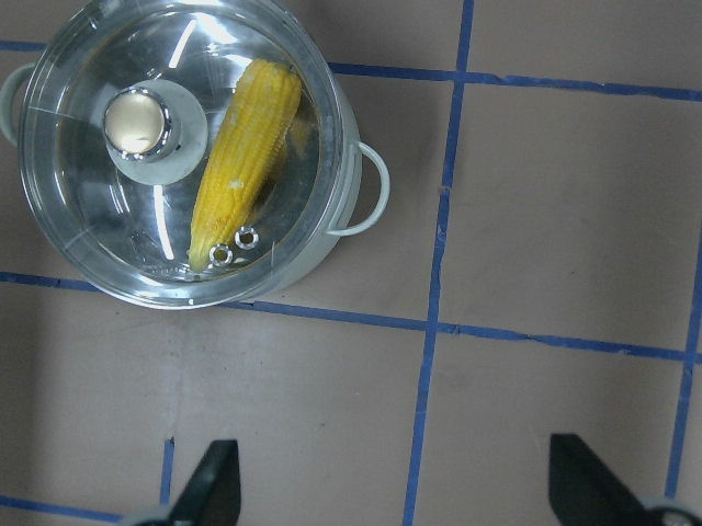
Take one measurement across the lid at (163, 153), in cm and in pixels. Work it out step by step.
True size ≈ 23.8 cm
Opposite edges: (20, 153), (341, 153)
Size in pixels = 341 - 20 = 321 px
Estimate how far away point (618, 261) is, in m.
0.468
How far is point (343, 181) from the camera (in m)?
0.363
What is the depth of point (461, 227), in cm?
48.0
